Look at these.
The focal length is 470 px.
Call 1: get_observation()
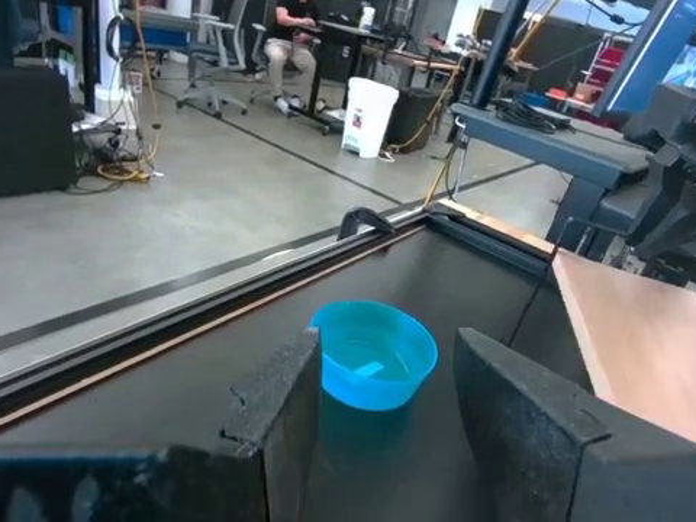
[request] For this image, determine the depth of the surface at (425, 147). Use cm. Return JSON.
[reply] {"estimate_cm": 523}
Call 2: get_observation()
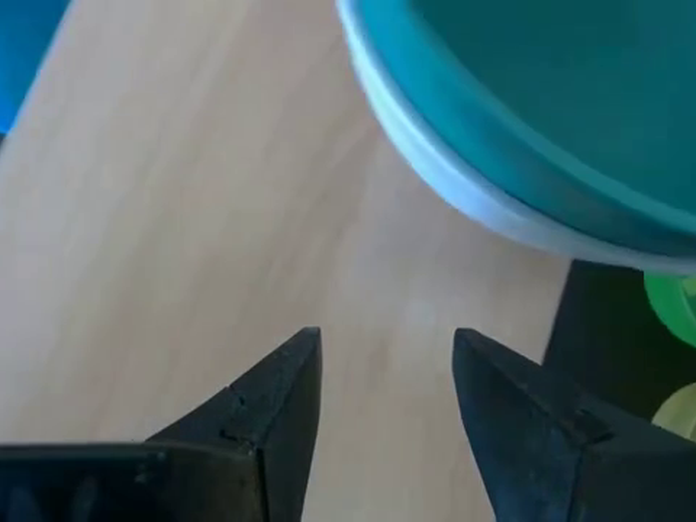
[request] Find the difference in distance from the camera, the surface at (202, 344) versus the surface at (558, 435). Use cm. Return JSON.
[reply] {"estimate_cm": 8}
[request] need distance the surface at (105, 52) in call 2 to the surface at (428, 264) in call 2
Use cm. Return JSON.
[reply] {"estimate_cm": 13}
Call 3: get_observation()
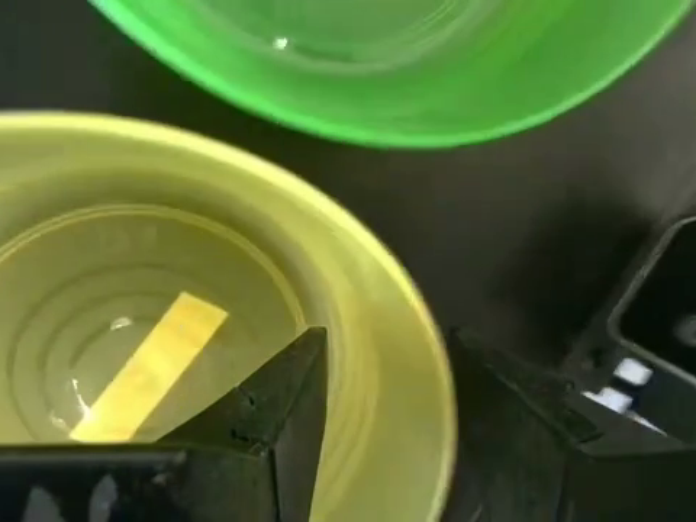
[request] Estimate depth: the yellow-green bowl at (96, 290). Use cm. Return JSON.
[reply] {"estimate_cm": 11}
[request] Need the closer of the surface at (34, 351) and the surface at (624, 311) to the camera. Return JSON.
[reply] {"estimate": "surface at (34, 351)"}
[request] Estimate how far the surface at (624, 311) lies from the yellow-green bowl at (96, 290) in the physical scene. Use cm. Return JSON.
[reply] {"estimate_cm": 15}
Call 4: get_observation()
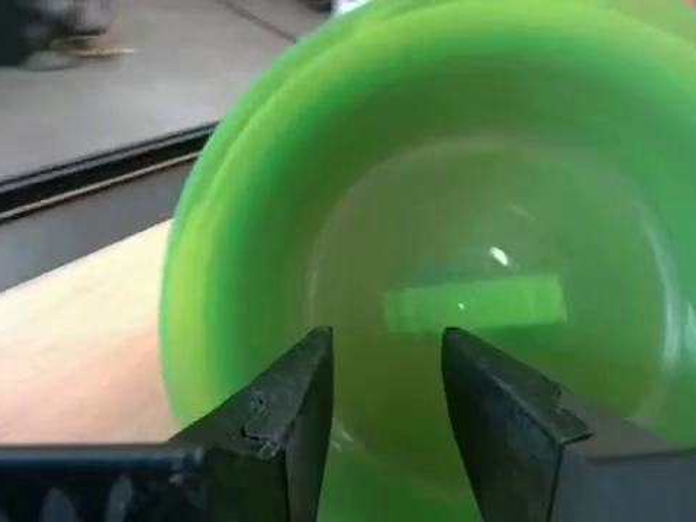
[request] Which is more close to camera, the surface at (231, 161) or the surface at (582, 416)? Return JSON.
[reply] {"estimate": "surface at (582, 416)"}
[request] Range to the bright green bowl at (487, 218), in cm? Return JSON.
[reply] {"estimate_cm": 12}
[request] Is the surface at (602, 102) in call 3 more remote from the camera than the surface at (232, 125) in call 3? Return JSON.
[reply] {"estimate": true}
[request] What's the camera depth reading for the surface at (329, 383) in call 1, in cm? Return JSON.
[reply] {"estimate_cm": 41}
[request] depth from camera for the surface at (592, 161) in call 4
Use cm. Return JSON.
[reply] {"estimate_cm": 12}
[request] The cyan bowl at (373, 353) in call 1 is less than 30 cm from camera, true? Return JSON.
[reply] {"estimate": false}
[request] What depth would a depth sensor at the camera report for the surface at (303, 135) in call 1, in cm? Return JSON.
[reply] {"estimate_cm": 469}
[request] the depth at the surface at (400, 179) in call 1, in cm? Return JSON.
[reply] {"estimate_cm": 413}
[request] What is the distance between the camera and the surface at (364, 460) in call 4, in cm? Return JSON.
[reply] {"estimate_cm": 11}
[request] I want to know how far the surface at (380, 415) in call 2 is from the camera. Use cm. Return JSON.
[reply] {"estimate_cm": 15}
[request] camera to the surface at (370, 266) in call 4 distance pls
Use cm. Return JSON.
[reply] {"estimate_cm": 12}
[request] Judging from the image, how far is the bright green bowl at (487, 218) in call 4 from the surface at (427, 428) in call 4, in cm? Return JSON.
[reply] {"estimate_cm": 6}
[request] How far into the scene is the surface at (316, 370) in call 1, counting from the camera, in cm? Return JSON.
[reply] {"estimate_cm": 9}
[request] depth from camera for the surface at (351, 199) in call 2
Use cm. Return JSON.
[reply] {"estimate_cm": 16}
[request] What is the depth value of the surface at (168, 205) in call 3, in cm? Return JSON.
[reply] {"estimate_cm": 11}
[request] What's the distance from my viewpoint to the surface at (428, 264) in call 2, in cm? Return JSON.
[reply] {"estimate_cm": 16}
